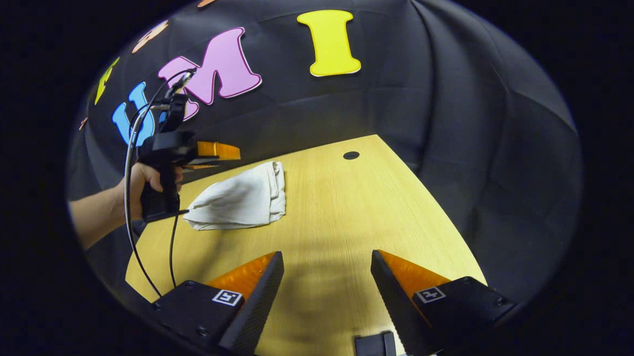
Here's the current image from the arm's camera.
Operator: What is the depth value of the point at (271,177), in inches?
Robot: approximately 20.1 in
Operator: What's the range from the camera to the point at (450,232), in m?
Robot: approximately 0.254 m
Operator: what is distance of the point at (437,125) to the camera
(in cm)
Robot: approximately 49.3 cm
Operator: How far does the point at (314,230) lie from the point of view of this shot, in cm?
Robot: approximately 36.5 cm
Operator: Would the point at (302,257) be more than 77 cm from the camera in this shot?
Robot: no
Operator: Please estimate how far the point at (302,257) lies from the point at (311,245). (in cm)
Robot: approximately 3.6 cm
